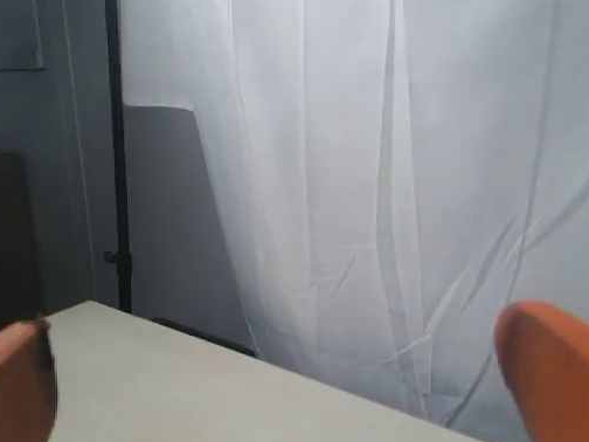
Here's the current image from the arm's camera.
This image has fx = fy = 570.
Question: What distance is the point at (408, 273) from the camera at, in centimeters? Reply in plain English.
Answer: The point at (408, 273) sits 68.8cm from the camera.

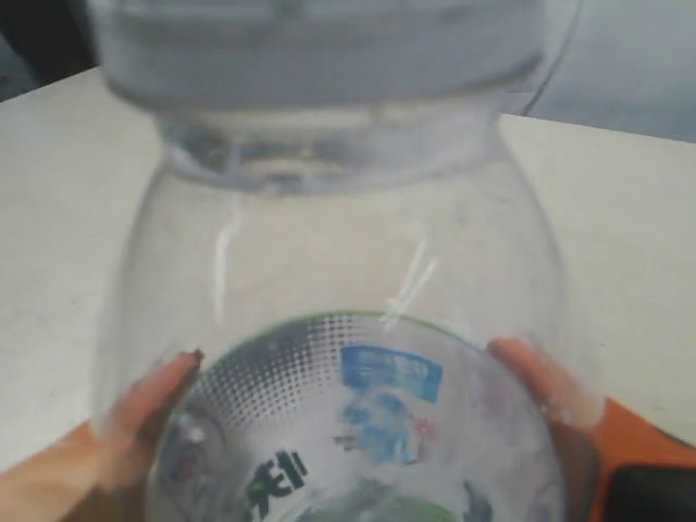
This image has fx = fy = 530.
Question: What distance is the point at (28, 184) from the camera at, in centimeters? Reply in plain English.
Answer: The point at (28, 184) sits 50.3cm from the camera.

